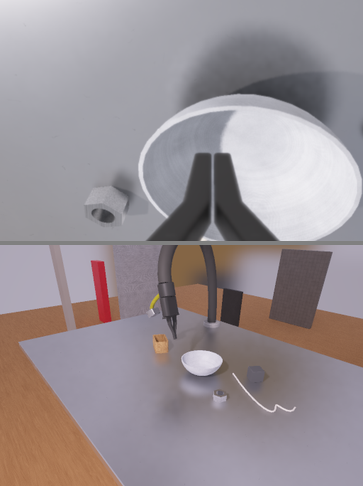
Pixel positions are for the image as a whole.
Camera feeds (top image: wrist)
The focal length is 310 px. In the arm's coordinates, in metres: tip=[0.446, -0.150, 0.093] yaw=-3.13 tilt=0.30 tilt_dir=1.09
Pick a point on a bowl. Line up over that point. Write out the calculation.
Bowl: pixel (265, 163)
Where the gripper would land: (238, 22)
Error right in the picture ≈ 0.030 m
Error up in the picture ≈ -0.124 m
Picture right, in the arm's axes = (cos(yaw), sin(yaw)) = (cos(-3.13), sin(-3.13)) = (-1.000, -0.012)
Picture up, in the arm's axes = (-sin(yaw), cos(yaw)) = (0.012, -1.000)
Move = error right × picture right + error up × picture up = 0.030 × (-1.000, -0.012) + (-0.124) × (0.012, -1.000) = (-0.031, 0.124) m
Target = tip + move = (0.446, -0.150) + (-0.031, 0.124) = (0.415, -0.026) m
Distance to move = √((-0.031)² + 0.124²) = 0.128 m
Lined up to begin with (within 0.02 m)? 0.128 ≥ 0.02, so no
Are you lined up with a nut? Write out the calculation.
Nut: pixel (109, 202)
Where the gripper would land: (238, 22)
Error right in the picture ≈ -0.115 m
Error up in the picture ≈ -0.191 m
Picture right, in the arm's axes = (cos(yaw), sin(yaw)) = (cos(-3.13), sin(-3.13)) = (-1.000, -0.012)
Picture up, in the arm's axes = (-sin(yaw), cos(yaw)) = (0.012, -1.000)
Move = error right × picture right + error up × picture up = -0.115 × (-1.000, -0.012) + (-0.191) × (0.012, -1.000) = (0.113, 0.192) m
Target = tip + move = (0.446, -0.150) + (0.113, 0.192) = (0.559, 0.042) m
Distance to move = √(0.113² + 0.192²) = 0.223 m
Lined up (within 0.02 m)? 0.223 ≥ 0.02, so no
